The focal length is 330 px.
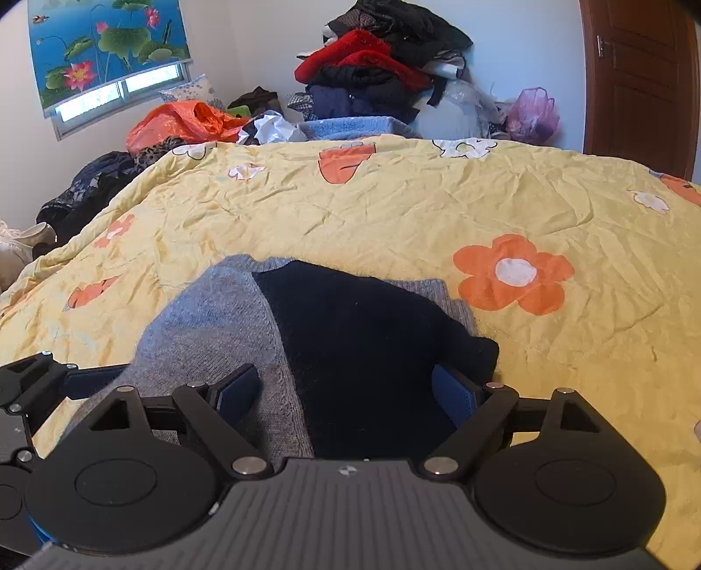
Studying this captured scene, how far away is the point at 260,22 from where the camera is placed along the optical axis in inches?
74.53

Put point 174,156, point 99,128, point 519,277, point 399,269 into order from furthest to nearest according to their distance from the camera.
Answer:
1. point 99,128
2. point 174,156
3. point 399,269
4. point 519,277

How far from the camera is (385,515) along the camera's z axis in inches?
1.77

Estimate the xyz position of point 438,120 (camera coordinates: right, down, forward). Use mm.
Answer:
(461, -866, 1420)

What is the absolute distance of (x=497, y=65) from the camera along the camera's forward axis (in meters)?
1.499

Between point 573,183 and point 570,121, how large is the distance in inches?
73.93

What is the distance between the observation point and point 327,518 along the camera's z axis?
0.144ft

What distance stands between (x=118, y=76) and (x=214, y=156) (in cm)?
187.8

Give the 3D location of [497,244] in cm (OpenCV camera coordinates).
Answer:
(12.6, -4.2, 25.0)

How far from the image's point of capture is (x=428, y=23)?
132.7 centimetres

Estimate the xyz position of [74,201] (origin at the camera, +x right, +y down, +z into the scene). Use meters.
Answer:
(-0.773, -0.262, 0.657)

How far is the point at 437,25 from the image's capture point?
1.385 meters

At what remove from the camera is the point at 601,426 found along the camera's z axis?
62 mm

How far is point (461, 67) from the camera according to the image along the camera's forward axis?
1.440 meters

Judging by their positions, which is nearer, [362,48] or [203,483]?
[203,483]

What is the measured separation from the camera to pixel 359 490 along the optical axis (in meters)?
0.051

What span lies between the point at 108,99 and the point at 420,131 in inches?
78.66

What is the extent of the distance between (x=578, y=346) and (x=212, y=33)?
9.988 ft

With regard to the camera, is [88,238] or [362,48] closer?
[88,238]

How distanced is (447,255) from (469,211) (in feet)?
0.274

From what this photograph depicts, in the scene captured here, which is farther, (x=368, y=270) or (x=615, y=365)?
(x=368, y=270)

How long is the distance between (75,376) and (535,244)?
349 mm

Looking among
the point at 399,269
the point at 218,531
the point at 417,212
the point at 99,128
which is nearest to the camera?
the point at 218,531
